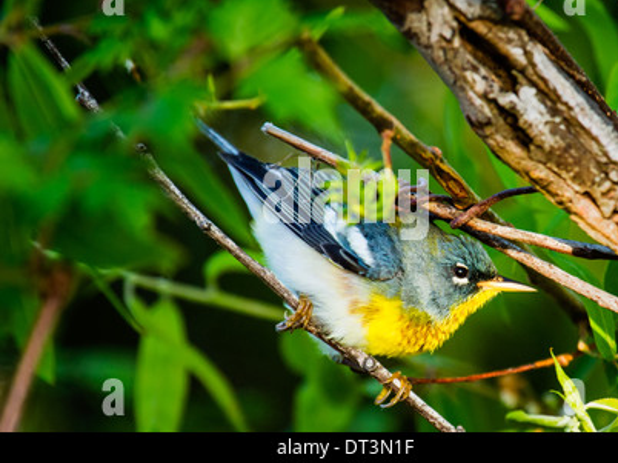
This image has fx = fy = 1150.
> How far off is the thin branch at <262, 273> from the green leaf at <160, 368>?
~8.7 cm
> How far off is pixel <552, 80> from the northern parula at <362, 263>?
~11.3 cm
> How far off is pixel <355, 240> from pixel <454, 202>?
~7.6 cm
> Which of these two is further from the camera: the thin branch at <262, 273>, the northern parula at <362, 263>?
the northern parula
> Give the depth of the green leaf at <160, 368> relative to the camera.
~34.0 cm
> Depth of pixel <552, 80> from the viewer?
~22.5 cm
